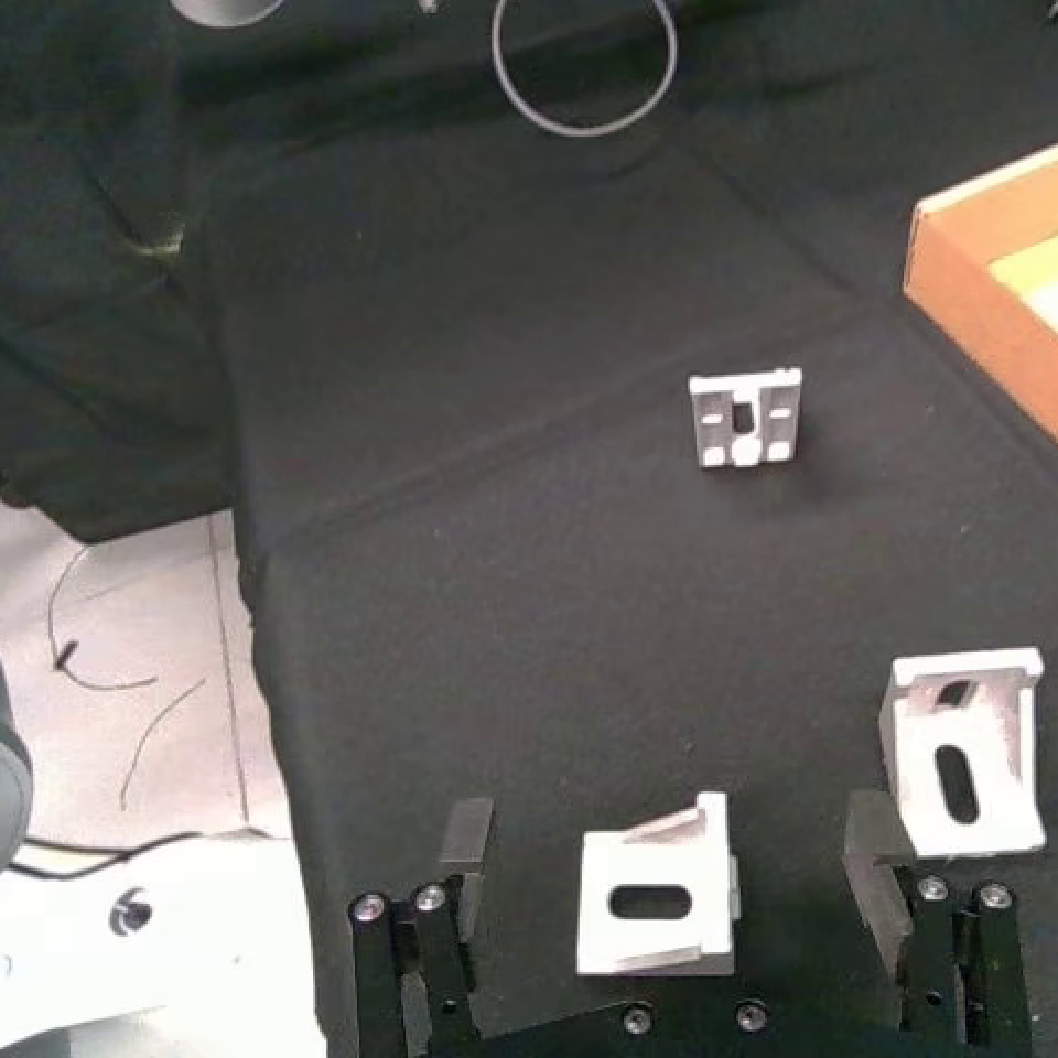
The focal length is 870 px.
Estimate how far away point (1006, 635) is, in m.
0.261
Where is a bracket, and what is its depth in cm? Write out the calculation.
Pixel: (957, 710)
Edge pixels: (959, 652), (965, 855)
Apparent size = sqrt((965 - 959)^2 + (855 - 652)^2) = 203 px
Physical size ≈ 5.4 cm
Distance = focal length * physical size / apparent size = 870 * 5.4 / 203 = 23.1 cm
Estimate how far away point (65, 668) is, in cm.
112.2
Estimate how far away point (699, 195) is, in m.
0.399
